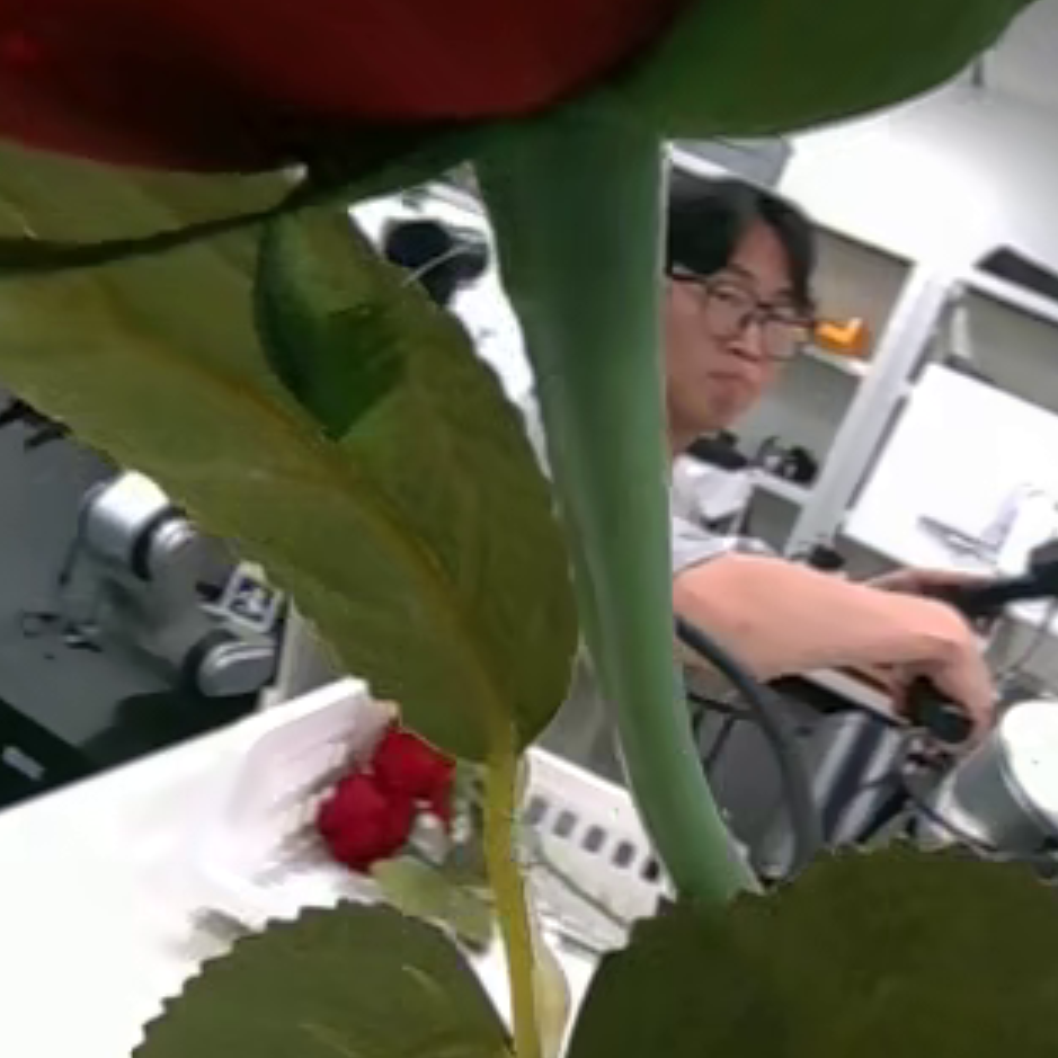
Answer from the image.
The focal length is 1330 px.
Prompt: how wide would u say the red rose @ (356, 823) is
Response: 6.1 centimetres.

Prompt: depth from camera for the red rose @ (356, 823)
Response: 91.2 centimetres.

